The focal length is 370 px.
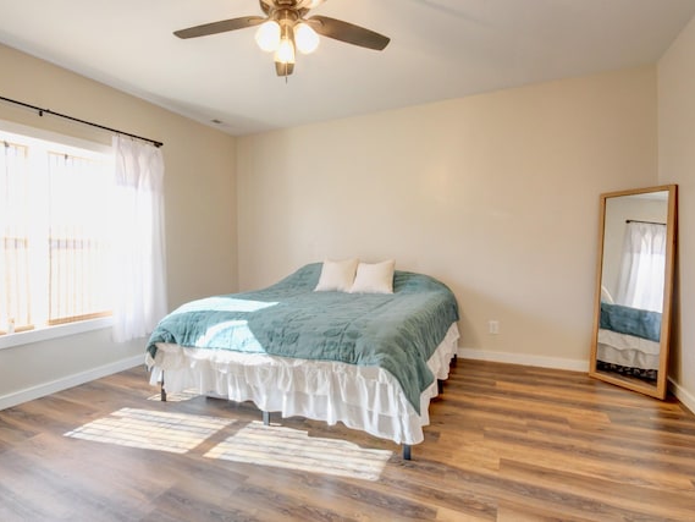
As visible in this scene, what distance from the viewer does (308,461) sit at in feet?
6.36

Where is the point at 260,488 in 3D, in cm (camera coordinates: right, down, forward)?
(-40, 106, 173)

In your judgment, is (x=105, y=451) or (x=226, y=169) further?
(x=226, y=169)

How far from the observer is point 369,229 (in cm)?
407

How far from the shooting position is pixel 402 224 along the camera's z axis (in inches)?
154

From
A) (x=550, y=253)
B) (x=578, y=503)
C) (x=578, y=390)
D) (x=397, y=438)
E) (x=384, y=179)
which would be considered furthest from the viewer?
(x=384, y=179)

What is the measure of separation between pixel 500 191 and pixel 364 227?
1.41 metres

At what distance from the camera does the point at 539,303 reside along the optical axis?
3403 millimetres

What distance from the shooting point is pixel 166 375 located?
105 inches

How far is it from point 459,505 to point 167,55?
3378 millimetres

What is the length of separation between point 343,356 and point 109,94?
124 inches

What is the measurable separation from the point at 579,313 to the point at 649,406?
912 mm

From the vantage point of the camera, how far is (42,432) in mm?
2282

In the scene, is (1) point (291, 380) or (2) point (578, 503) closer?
(2) point (578, 503)

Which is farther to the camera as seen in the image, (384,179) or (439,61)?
(384,179)

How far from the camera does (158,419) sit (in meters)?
2.43

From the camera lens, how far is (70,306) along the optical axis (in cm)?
316

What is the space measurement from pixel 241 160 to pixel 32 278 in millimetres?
2612

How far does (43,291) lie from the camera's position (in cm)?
297

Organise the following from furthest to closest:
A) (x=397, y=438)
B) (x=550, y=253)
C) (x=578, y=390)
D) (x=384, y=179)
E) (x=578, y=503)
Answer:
(x=384, y=179) → (x=550, y=253) → (x=578, y=390) → (x=397, y=438) → (x=578, y=503)

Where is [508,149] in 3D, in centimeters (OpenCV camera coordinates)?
(150, -104, 348)

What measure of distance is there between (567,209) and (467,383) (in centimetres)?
176

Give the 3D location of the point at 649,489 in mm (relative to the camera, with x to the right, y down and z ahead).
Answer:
(1353, 1024, 1674)
